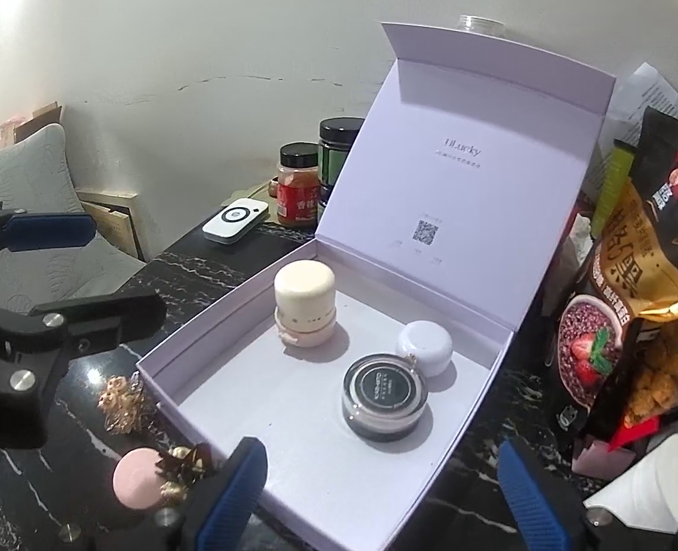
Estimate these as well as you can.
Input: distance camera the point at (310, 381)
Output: 307 millimeters
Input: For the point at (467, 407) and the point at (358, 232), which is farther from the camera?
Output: the point at (358, 232)
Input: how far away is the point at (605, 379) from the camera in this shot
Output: 212 millimeters
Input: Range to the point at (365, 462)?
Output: 247 millimeters
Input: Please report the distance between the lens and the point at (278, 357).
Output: 326 millimeters
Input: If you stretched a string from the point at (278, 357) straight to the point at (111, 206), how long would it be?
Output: 922 millimeters
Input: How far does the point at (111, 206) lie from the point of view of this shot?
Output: 933 millimeters
